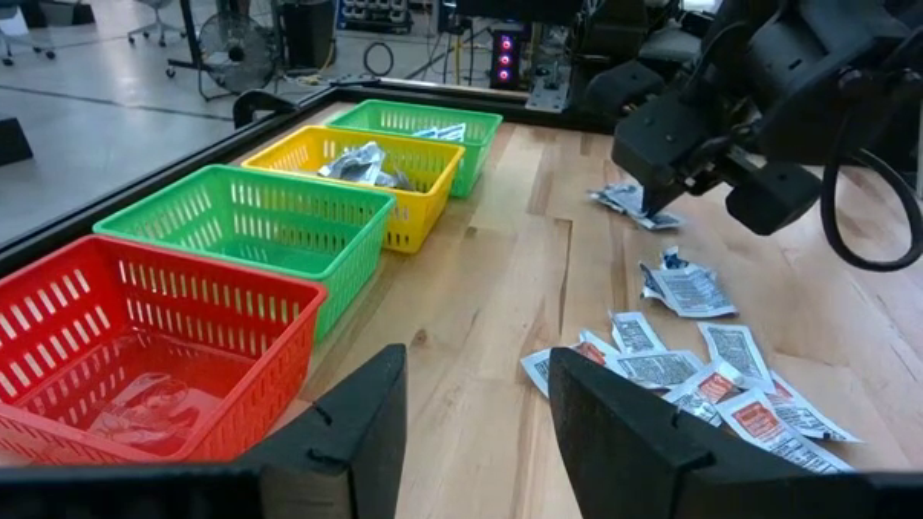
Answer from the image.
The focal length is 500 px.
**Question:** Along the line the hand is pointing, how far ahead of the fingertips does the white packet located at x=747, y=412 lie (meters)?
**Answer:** Approx. 0.137 meters.

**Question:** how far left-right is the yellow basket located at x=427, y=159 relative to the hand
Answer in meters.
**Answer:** Looks like 0.021 meters left.

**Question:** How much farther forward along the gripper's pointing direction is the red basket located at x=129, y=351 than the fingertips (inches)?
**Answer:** About 6.6 inches along the axis.

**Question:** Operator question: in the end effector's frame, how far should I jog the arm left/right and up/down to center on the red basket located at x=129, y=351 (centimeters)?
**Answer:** In the gripper's own frame, pointing the fingers straight at the red basket located at x=129, y=351 calls for a shift of 19.8 centimeters left and 8.7 centimeters down.

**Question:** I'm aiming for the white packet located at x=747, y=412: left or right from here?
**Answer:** Right, no doubt.

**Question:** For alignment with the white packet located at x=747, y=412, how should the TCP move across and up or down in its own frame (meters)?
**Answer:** The gripper should go 0.163 meters right and 0.108 meters down.

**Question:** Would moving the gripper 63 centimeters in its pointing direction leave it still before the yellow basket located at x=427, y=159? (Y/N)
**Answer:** N

